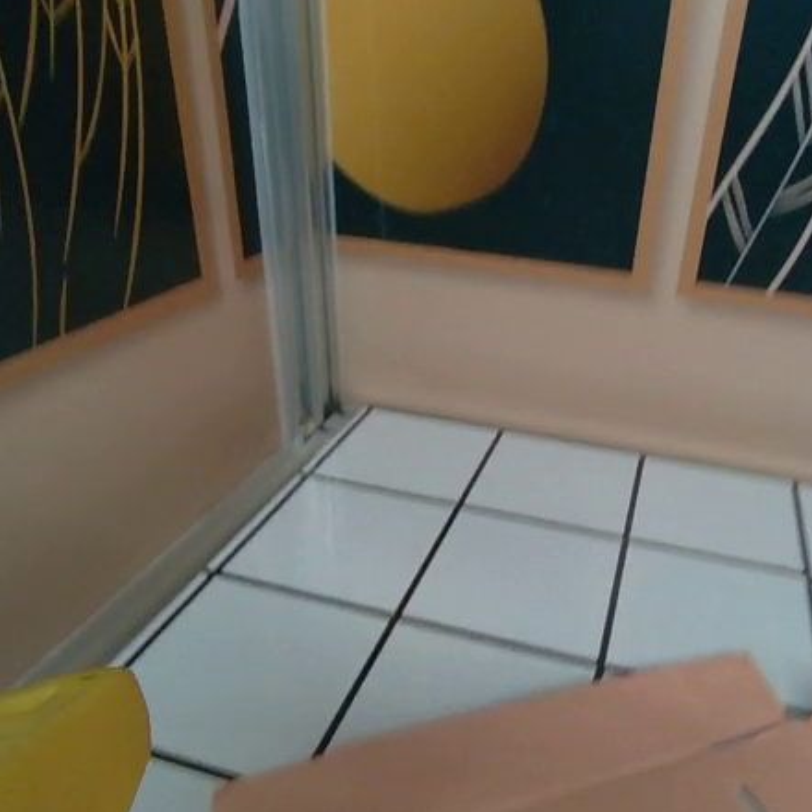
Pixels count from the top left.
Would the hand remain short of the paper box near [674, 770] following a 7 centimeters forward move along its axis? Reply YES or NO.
YES
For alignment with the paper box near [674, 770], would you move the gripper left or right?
right
